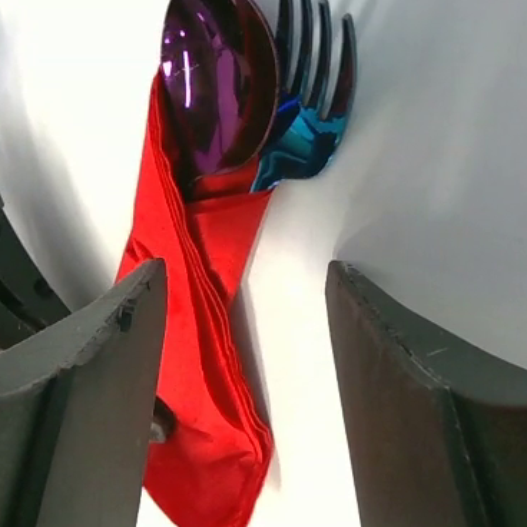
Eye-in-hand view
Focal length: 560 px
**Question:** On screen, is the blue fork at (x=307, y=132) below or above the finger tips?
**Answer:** above

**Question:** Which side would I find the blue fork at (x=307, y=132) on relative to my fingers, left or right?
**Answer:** right

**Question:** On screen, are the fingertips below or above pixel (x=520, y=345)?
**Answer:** above

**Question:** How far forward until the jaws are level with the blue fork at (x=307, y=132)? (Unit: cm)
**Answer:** 1.2 centimeters

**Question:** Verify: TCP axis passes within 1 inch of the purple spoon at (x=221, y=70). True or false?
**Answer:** false

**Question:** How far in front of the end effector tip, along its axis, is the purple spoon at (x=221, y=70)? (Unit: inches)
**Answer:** 0.8 inches

